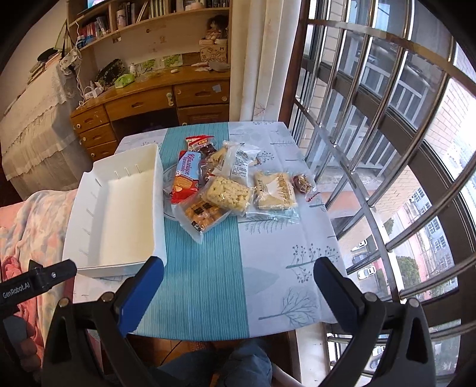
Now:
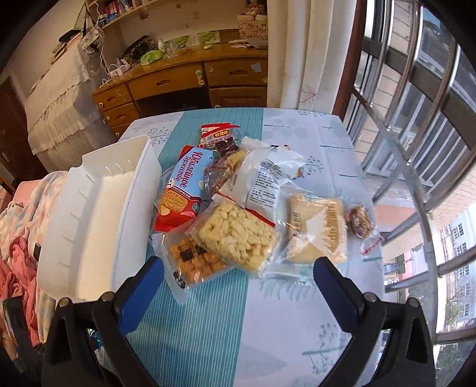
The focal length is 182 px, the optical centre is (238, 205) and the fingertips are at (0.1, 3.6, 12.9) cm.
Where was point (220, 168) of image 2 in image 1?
[208, 162]
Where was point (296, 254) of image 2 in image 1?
[264, 201]
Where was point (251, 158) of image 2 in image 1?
[231, 150]
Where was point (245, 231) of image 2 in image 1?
[232, 189]
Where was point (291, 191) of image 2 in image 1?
[254, 171]
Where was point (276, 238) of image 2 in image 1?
[250, 192]
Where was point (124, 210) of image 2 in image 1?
[154, 191]
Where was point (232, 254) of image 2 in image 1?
[228, 201]
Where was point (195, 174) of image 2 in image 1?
[193, 167]
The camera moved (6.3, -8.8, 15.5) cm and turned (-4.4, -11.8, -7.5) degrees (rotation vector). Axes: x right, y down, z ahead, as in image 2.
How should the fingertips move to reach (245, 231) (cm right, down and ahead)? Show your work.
In image 1: (232, 189)
Lens distortion: small
With the camera's turn undone = (232, 189) rotated by (4.4, 11.8, 7.5) degrees = (273, 176)
Shift in y = 176 - 231 = -55 px
Pixels from centre = 176 - 205 = -29 px
Depth = (focal length * move down - pixels from centre * move ahead) / shift = (182 * (-8.8) - (-29) * 15.5) / (-55) = (-1601.6 - (-449.5)) / (-55) = -1152.1 / (-55) = 20.9 cm
Right of the camera = (x - centre x) * depth / focal length = (245 - 238) * 20.9 / 182 = 0.8 cm
Down from the camera = (y - centre y) * depth / focal length = (231 - 205) * 20.9 / 182 = 3.0 cm
From the fingertips = (right, down, depth) - fingertips = (0.8, 3.0, 20.9) - (0.1, 3.6, 12.9) = (0.7, -0.6, 8.0) cm
Between the fingers? no
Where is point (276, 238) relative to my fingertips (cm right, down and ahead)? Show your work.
In image 1: (250, 192)
Lens distortion: small
With the camera's turn undone = (250, 192) rotated by (4.4, 11.8, 7.5) degrees = (292, 181)
Shift in y = 181 - 238 = -57 px
Pixels from centre = 181 - 205 = -24 px
Depth = (focal length * move down - pixels from centre * move ahead) / shift = (182 * (-8.8) - (-24) * 15.5) / (-57) = (-1601.6 - (-372)) / (-57) = -1229.6 / (-57) = 21.6 cm
Right of the camera = (x - centre x) * depth / focal length = (276 - 238) * 21.6 / 182 = 4.5 cm
Down from the camera = (y - centre y) * depth / focal length = (238 - 205) * 21.6 / 182 = 3.9 cm
From the fingertips = (right, down, depth) - fingertips = (4.5, 3.9, 21.6) - (0.1, 3.6, 12.9) = (4.4, 0.3, 8.7) cm
Between the fingers? no
